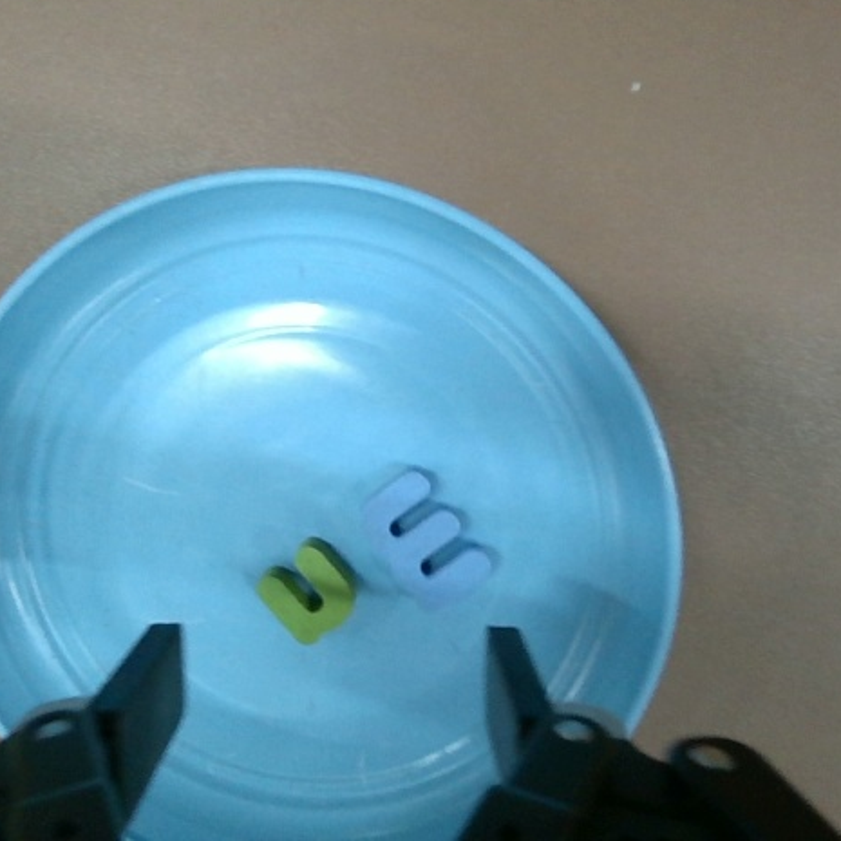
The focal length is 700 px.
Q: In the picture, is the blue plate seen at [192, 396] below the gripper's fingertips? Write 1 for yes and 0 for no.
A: 0
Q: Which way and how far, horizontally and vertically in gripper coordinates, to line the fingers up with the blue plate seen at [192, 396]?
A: 4.2 cm to the left, 6.4 cm up
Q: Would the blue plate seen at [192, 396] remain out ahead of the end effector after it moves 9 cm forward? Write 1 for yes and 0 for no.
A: 0
